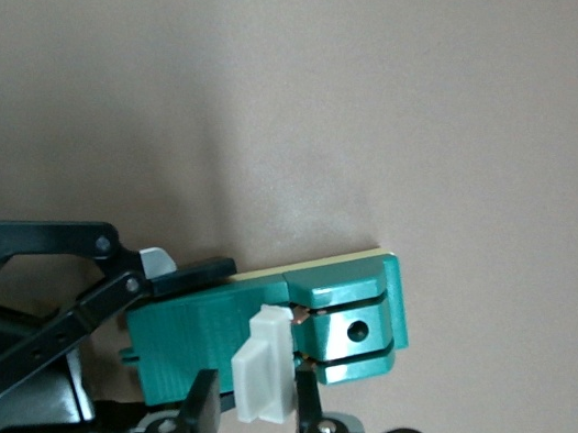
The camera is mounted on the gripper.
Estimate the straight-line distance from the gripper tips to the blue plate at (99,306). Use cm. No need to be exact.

I don't see any blue plate in this image.

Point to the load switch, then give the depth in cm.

(348,326), 17 centimetres

